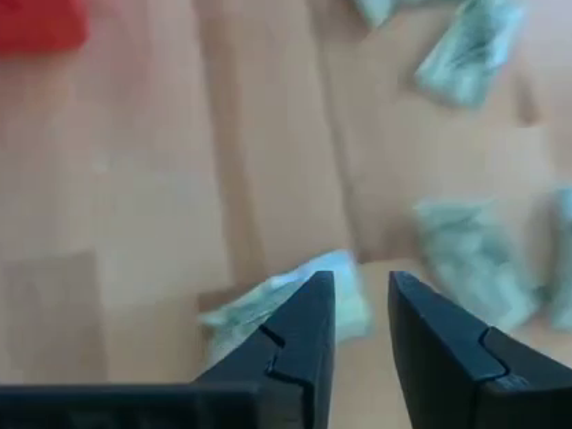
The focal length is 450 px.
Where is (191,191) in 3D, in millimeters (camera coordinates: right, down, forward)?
(-33, -8, 162)

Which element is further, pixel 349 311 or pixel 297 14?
pixel 297 14

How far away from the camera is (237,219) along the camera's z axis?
0.531 feet

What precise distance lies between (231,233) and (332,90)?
0.219 ft

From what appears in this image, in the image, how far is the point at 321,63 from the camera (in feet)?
0.572

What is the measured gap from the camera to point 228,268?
6.25 inches

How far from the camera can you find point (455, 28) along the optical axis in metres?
0.175

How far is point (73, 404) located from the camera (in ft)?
0.119

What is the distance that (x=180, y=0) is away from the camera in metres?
0.174

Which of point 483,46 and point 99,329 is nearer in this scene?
point 99,329

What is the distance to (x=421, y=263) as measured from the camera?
0.538ft

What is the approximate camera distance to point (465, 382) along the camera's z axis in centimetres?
5.8

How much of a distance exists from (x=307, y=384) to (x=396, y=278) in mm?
44

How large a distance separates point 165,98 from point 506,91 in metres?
0.136

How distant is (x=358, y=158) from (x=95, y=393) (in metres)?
0.144

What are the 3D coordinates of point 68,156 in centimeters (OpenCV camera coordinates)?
(-7.4, -2.0, 16.2)

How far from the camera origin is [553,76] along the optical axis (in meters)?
0.182

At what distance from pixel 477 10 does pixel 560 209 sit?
88 mm

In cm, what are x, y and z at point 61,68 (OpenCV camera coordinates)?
(-7.9, -5.2, 16.6)

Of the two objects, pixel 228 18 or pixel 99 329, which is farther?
pixel 228 18

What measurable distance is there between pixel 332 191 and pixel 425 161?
39mm
